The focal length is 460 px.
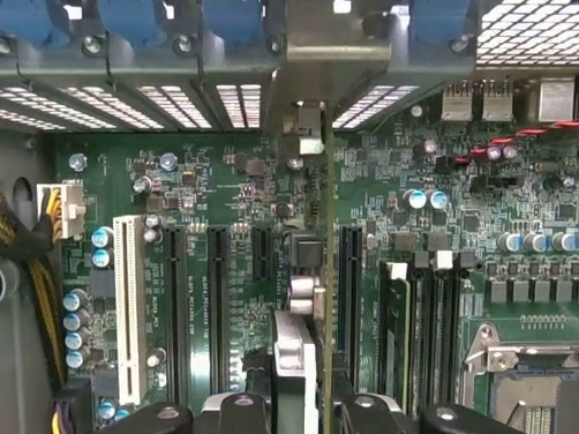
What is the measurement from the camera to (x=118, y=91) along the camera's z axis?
120mm

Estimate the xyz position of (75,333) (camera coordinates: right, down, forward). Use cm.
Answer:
(-10.0, 5.4, 20.5)

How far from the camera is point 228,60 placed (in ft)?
0.335

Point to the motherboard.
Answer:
(232, 166)

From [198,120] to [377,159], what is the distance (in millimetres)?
86

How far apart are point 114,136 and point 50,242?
2.53 inches

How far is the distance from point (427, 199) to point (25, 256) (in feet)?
0.558

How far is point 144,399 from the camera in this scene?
0.699ft

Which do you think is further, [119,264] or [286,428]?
[119,264]

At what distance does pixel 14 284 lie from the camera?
166mm

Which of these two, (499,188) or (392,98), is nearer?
(392,98)

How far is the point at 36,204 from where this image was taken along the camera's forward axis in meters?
0.198

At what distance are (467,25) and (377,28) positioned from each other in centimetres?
2.0

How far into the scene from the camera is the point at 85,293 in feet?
0.686

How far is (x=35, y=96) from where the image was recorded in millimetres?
123

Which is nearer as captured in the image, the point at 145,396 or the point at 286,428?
the point at 286,428

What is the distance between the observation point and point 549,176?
22.0cm

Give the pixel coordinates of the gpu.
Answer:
(328, 281)

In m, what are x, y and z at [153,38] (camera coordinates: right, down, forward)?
(-0.028, -0.037, 0.094)
